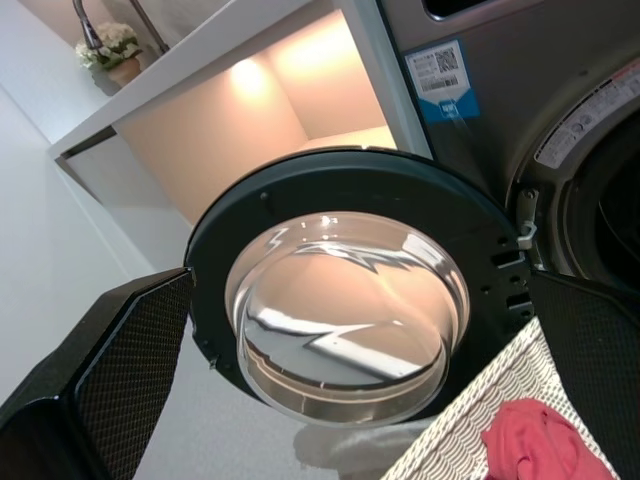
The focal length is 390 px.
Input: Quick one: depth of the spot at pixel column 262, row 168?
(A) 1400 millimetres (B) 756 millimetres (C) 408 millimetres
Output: C
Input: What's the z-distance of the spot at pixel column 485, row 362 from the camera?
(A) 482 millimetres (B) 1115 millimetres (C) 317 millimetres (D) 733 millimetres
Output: A
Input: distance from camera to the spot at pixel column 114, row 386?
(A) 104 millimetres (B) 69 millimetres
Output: B
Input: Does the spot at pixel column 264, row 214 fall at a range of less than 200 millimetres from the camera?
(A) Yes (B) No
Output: B
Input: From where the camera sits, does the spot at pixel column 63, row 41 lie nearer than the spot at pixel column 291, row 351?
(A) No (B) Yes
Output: A
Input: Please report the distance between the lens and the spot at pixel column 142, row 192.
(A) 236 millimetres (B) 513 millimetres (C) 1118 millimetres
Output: C
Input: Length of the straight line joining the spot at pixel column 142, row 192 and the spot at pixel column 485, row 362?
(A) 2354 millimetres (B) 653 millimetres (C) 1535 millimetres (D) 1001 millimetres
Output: D
